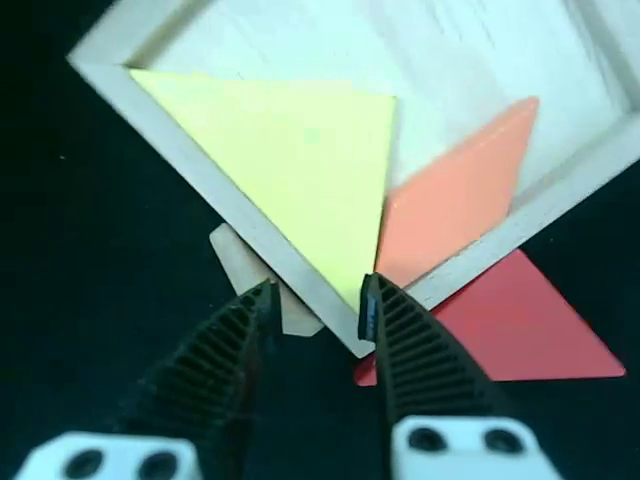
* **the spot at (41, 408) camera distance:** 15.8 centimetres
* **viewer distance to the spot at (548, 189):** 14.0 centimetres
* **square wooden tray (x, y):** (186, 149)
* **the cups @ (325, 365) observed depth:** not in view
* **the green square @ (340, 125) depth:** not found
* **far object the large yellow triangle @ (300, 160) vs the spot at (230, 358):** the large yellow triangle @ (300, 160)
